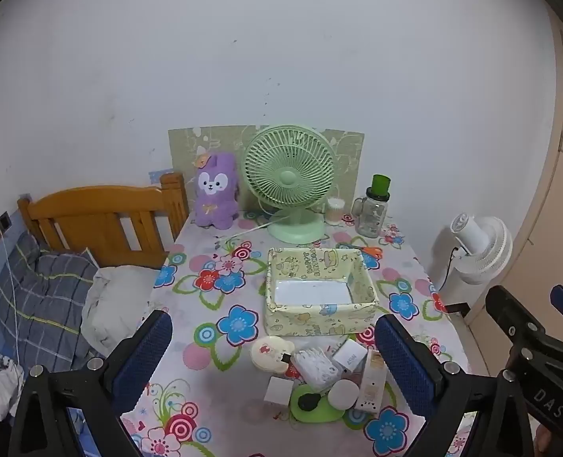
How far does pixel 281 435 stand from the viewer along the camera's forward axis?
273mm

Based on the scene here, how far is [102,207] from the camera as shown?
2.385ft

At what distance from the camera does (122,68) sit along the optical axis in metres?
0.503

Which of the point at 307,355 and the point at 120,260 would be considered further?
the point at 120,260

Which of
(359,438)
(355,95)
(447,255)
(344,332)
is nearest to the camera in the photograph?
(359,438)

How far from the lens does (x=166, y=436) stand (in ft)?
0.798

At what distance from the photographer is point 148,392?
303mm

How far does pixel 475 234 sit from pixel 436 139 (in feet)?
1.202

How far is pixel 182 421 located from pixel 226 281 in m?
0.328

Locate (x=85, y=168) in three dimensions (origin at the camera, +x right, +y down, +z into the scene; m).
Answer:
(-0.721, -0.239, 0.669)

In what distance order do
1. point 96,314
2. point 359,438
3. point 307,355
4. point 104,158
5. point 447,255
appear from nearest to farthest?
point 359,438 → point 307,355 → point 96,314 → point 104,158 → point 447,255

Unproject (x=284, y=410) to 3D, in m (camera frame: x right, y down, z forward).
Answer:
(0.008, 0.289, 0.311)

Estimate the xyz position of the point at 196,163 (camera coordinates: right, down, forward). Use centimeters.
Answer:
(-25.1, -19.6, 67.9)

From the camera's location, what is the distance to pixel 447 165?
72.4 cm

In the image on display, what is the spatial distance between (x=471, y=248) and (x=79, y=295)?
1471mm

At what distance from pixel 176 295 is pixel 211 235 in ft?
0.763

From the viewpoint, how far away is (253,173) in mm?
546

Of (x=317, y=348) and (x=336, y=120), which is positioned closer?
(x=317, y=348)

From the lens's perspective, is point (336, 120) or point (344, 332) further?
point (336, 120)

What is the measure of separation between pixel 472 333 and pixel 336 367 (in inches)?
58.33

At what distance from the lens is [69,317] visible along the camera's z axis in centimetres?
57.7

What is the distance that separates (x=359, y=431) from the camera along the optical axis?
0.273m

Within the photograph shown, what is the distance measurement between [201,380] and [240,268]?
11.49 inches
